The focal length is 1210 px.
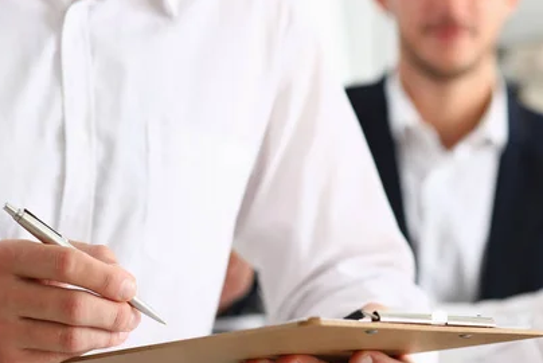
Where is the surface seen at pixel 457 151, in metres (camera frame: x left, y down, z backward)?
(-0.34, -0.06, -2.22)

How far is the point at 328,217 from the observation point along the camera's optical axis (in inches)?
48.1

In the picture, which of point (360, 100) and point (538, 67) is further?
point (538, 67)

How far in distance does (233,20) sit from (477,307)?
711 millimetres

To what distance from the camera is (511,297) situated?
2028mm

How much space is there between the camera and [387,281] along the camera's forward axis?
1167 mm

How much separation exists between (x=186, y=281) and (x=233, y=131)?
154mm

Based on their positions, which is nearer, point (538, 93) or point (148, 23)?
point (148, 23)

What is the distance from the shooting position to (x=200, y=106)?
1.18 m

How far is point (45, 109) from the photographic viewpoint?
110cm

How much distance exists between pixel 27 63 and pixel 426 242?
1.17 metres

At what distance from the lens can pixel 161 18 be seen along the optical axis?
3.90 ft

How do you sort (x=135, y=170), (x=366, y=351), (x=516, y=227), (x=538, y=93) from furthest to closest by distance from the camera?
(x=538, y=93)
(x=516, y=227)
(x=135, y=170)
(x=366, y=351)

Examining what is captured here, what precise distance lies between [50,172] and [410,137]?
1.26m

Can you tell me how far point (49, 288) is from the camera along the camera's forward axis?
0.80m

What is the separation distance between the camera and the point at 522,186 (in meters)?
2.13

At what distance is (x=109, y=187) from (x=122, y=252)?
60mm

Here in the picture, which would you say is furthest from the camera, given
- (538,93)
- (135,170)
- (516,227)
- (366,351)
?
(538,93)

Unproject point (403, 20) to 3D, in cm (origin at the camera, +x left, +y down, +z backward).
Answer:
(-26, -32, -239)

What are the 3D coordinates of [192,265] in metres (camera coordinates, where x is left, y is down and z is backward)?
(0.07, 0.08, -1.15)

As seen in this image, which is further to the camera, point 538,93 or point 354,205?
point 538,93

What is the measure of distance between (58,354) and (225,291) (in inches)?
41.1

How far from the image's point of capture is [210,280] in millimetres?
1177
